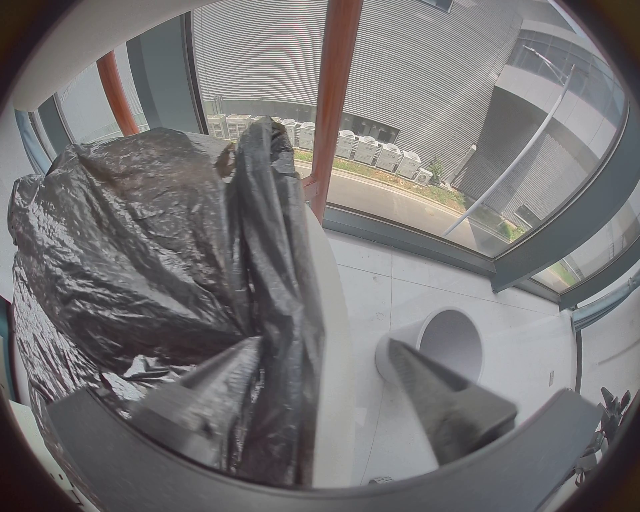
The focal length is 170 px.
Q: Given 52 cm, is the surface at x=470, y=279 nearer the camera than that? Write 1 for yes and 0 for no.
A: 0
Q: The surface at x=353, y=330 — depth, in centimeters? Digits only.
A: 51.4
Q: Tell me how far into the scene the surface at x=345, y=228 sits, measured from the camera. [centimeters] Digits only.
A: 63.6
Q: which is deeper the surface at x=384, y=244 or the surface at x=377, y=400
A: surface at x=384, y=244
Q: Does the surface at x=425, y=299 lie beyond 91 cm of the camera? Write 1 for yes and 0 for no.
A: 0
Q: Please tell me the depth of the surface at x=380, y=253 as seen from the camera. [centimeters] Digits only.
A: 66.2
